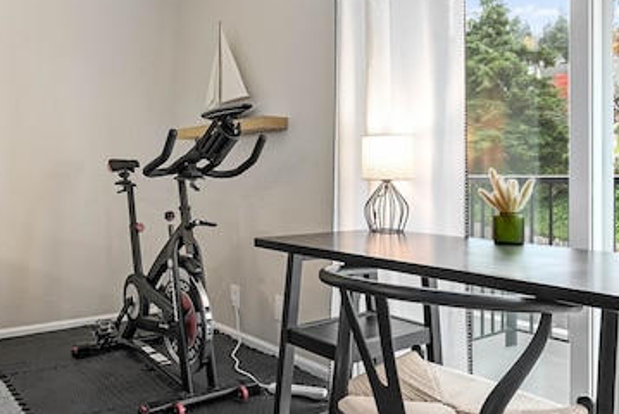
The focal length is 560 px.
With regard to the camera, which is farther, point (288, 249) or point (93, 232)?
point (93, 232)

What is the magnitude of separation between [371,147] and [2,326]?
2.59m

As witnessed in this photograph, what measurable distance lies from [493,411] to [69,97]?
3270 millimetres

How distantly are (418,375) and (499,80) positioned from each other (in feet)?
4.32

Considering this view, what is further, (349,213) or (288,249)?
(349,213)

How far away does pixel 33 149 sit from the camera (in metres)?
3.38

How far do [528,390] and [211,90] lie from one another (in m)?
2.36

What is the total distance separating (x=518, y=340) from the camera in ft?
7.80

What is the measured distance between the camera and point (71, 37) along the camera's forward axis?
3509 millimetres

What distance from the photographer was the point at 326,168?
286 cm

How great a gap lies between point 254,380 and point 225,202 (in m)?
1.21

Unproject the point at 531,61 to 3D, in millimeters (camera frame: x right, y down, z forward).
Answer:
(824, -552, 2229)

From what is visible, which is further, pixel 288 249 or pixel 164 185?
pixel 164 185

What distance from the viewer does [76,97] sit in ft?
11.6

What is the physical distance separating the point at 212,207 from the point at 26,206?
3.91ft

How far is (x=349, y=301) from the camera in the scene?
54.6 inches

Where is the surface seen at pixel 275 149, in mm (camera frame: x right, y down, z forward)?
(-203, -327, 3143)

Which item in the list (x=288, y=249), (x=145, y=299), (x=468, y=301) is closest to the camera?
(x=468, y=301)

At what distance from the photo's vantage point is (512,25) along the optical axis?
7.52 feet

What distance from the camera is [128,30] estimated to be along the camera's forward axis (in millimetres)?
3778

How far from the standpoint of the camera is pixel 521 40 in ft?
7.43

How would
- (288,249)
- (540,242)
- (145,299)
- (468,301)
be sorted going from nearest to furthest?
1. (468,301)
2. (288,249)
3. (540,242)
4. (145,299)

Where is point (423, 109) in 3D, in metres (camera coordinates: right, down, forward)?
(0.44, -0.39, 2.29)
